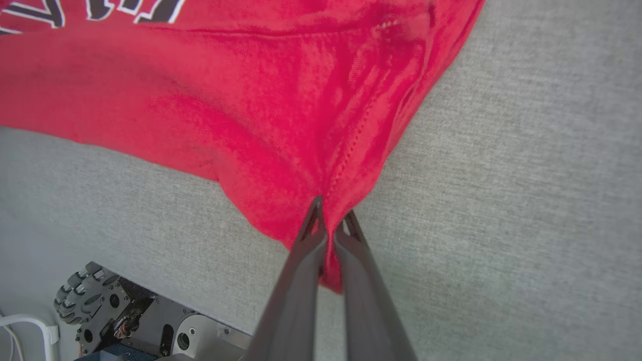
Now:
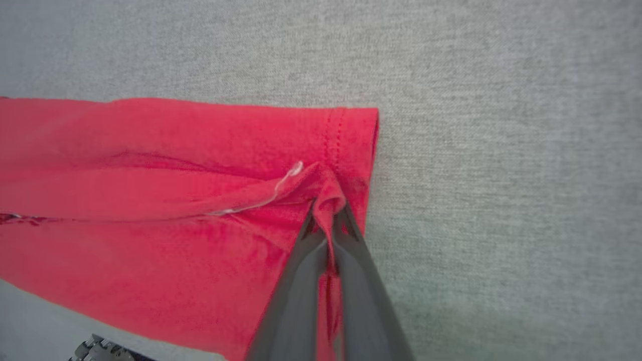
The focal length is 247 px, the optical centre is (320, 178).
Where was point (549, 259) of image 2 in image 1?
[583, 251]
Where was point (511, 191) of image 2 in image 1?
[565, 182]
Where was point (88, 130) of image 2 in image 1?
[123, 54]
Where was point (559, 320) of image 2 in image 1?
[579, 305]
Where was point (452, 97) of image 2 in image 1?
[528, 79]
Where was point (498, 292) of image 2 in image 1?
[529, 274]
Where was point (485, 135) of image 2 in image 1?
[552, 123]
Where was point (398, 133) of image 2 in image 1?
[465, 107]
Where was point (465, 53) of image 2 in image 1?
[549, 36]
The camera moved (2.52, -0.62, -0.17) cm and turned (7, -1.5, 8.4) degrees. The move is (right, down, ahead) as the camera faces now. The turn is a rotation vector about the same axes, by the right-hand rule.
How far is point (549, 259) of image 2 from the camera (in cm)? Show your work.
In image 1: (583, 251)
Lens distortion: too large to triangulate
Depth ≈ 8.7 cm
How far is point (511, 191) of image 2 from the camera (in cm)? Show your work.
In image 1: (565, 182)
Lens distortion: too large to triangulate
Depth ≈ 9.1 cm
